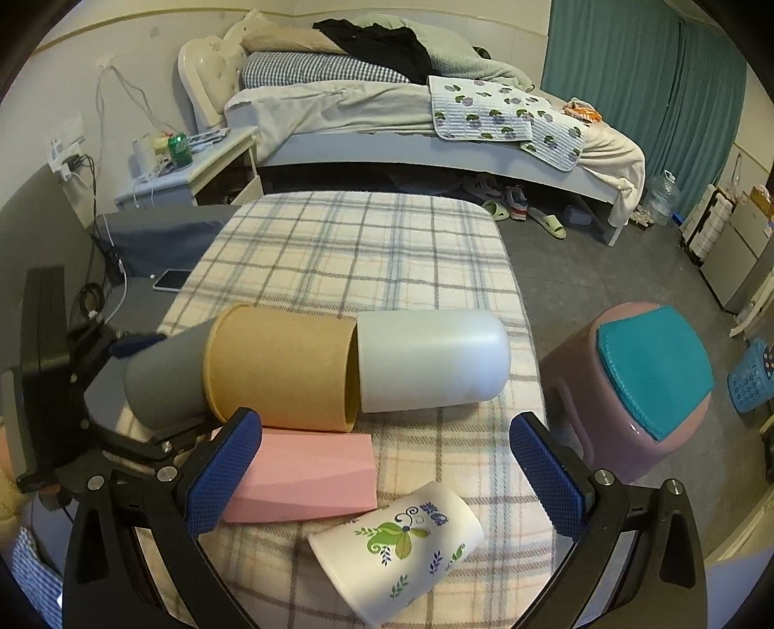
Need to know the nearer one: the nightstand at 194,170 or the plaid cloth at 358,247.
The plaid cloth is closest.
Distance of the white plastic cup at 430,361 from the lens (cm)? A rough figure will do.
Somewhere near 18 cm.
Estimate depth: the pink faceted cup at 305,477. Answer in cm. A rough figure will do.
Its depth is about 14 cm.
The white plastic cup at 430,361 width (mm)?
About 65 mm.
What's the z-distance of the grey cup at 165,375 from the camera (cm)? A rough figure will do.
Somewhere near 16 cm.
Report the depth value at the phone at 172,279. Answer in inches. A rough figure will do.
Roughly 23 in.
